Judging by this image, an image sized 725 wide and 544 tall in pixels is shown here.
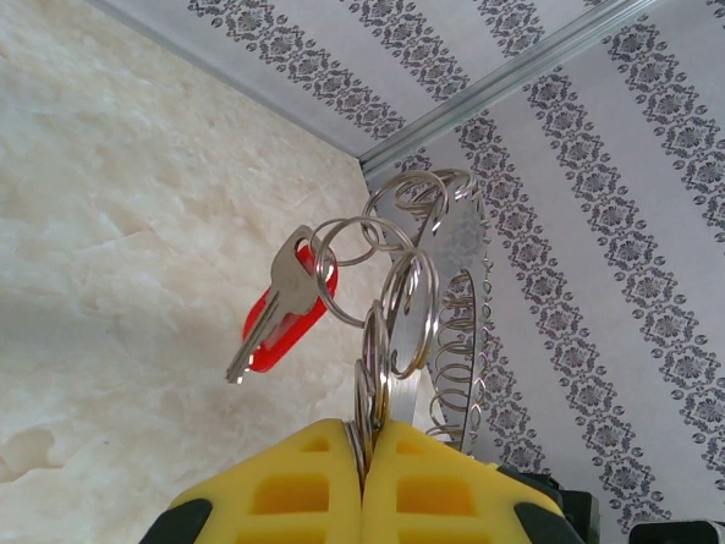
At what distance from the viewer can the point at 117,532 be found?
29.9 cm

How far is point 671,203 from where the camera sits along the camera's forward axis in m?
0.691

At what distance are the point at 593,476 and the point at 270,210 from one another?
23.44 inches

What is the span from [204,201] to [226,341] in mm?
154

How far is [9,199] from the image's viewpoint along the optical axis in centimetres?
32.9

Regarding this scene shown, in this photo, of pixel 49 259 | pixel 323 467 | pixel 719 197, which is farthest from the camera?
pixel 719 197

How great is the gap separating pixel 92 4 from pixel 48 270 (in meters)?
0.312

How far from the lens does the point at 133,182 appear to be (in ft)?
1.407

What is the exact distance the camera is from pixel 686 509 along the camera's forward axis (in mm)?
636

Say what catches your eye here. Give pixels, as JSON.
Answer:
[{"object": "red-tagged key", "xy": [275, 320]}]

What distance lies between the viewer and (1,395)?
27.8cm

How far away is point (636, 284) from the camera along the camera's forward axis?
703 millimetres

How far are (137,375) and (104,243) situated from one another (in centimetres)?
10.9

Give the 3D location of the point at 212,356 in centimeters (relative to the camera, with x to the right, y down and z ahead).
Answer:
(-13.2, 7.4, 42.1)

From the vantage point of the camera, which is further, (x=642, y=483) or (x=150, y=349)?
(x=642, y=483)

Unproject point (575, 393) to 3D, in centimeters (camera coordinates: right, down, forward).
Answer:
(32.2, 18.4, 72.7)

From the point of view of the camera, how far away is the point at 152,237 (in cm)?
42.1

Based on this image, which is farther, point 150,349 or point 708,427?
point 708,427
